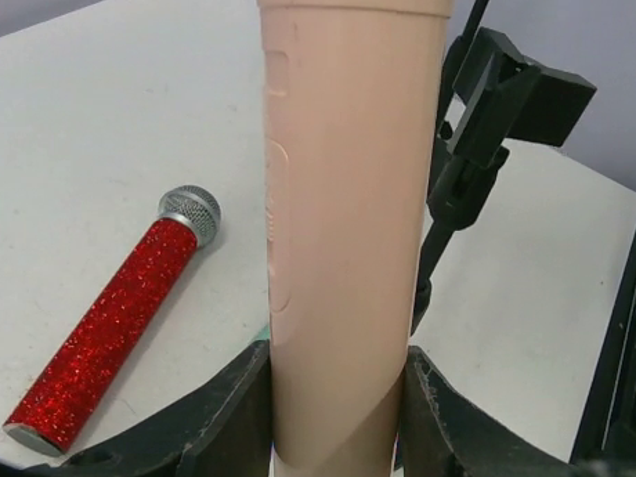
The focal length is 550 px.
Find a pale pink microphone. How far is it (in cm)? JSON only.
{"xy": [353, 25], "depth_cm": 8.8}
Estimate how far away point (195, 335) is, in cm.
41.2
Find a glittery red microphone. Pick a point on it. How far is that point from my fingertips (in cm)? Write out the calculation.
Where the fingertips would meet: at (336, 356), depth ≈ 14.9 cm
Glittery red microphone: at (58, 404), depth ≈ 32.3 cm
Forward = object depth - fingertip depth = 32.3 - 14.9 = 17.4 cm
Right of the fingertips ≈ -17.2 cm
Down from the fingertips ≈ 4.9 cm
Straight-line distance = √(forward² + right² + down²) = √(17.4² + (-17.2)² + 4.9²) = 25.0 cm
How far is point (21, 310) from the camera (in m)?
0.392
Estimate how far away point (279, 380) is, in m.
0.127
